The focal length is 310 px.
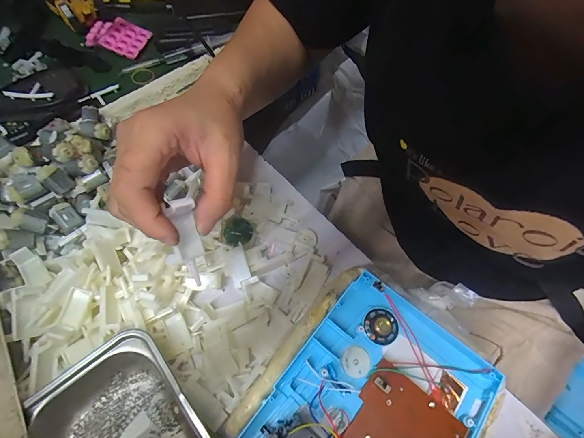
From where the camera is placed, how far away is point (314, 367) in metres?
0.250

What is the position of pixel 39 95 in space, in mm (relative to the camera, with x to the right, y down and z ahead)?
(-310, -151, 386)

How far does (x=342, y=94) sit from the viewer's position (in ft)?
2.252

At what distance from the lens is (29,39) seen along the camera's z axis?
1.503ft

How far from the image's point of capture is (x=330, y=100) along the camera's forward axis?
74.4 centimetres

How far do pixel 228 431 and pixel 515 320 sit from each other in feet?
1.086

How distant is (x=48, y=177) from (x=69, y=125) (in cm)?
10.7

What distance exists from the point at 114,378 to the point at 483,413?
0.288 meters

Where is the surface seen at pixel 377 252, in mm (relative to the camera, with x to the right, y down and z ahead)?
(113, 44, 416)

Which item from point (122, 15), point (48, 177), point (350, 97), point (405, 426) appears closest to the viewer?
point (405, 426)

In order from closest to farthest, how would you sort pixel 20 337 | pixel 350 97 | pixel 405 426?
pixel 405 426 → pixel 20 337 → pixel 350 97

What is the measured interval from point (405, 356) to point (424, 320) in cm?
3.6

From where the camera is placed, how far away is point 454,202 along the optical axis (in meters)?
0.229

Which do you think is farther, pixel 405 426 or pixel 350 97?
pixel 350 97

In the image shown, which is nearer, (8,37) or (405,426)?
(405,426)

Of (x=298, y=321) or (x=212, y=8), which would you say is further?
(x=212, y=8)

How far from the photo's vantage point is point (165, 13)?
1.619 ft

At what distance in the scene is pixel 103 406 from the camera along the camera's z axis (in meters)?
0.251

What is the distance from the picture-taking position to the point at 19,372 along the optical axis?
25.2 centimetres

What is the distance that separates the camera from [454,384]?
24.9 cm

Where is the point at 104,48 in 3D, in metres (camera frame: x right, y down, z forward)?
(-0.269, -0.245, 0.450)

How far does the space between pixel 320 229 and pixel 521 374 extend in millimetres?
268

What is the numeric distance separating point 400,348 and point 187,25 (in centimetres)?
49.8
